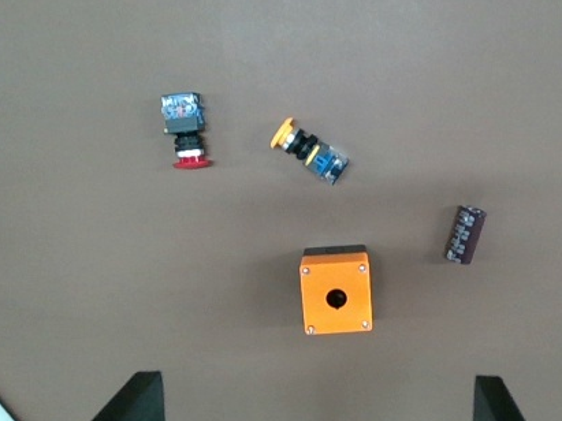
What advance is still needed to bring the fingertips level with the orange box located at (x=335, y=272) (meters)?
Answer: 0.382 m
